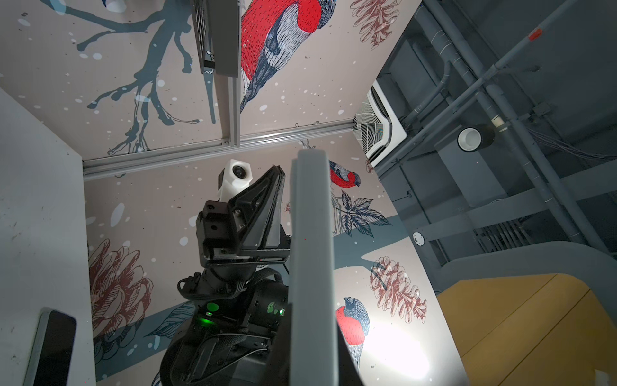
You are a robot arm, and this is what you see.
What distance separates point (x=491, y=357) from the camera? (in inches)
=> 35.6 inches
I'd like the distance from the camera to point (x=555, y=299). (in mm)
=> 1112 millimeters
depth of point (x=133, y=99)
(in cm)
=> 52.8 centimeters
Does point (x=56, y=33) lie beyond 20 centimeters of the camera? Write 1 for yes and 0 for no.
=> 1
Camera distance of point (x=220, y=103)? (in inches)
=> 25.1 inches
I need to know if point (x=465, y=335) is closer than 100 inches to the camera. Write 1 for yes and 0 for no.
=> 1
